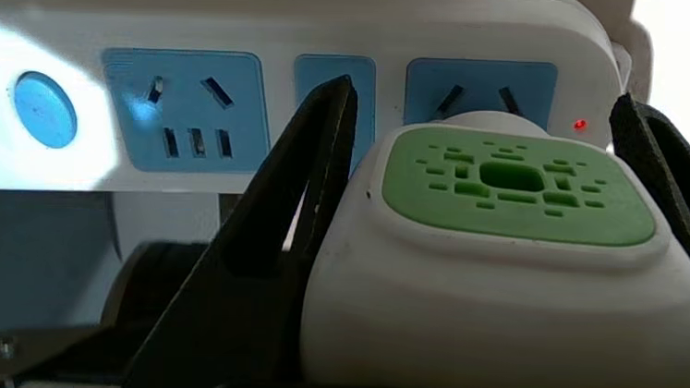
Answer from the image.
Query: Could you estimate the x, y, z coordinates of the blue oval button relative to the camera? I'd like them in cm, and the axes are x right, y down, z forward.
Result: -9.4, -0.6, 14.6
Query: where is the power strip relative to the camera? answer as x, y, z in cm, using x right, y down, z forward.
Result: -8.5, -1.4, 14.2
